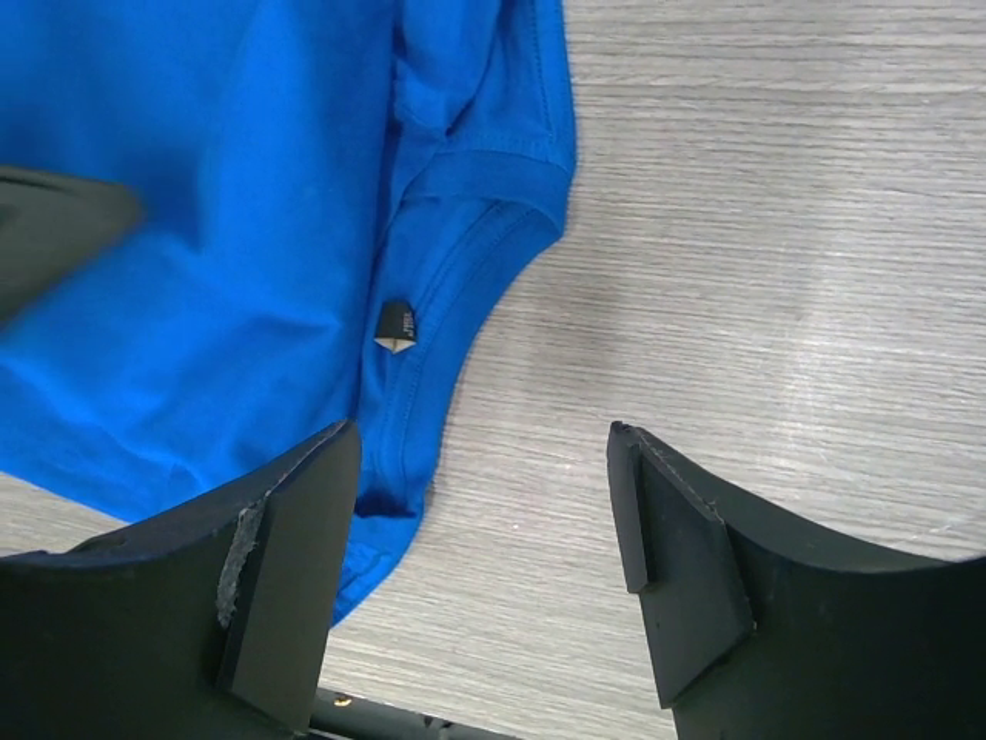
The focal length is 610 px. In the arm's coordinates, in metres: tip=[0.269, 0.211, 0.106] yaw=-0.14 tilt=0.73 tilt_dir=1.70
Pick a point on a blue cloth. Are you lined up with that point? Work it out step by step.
Blue cloth: at (330, 161)
Spot straight below the gripper: (543, 375)
Gap right in the image ≈ -0.065 m
Gap up in the image ≈ 0.077 m
Image right, in the arm's axes = (cos(yaw), sin(yaw)) = (cos(-0.14), sin(-0.14)) = (0.990, -0.140)
Image up, in the arm's axes = (-sin(yaw), cos(yaw)) = (0.140, 0.990)
Move = gap right * image right + gap up * image up = -0.065 * (0.990, -0.140) + 0.077 * (0.140, 0.990) = (-0.054, 0.085) m
New position = tip + move = (0.269, 0.211) + (-0.054, 0.085) = (0.215, 0.296) m
Length of the move = sqrt((-0.054)^2 + 0.085^2) = 0.101 m
Lined up (within 0.02 m)? 0.101 >= 0.02, so no
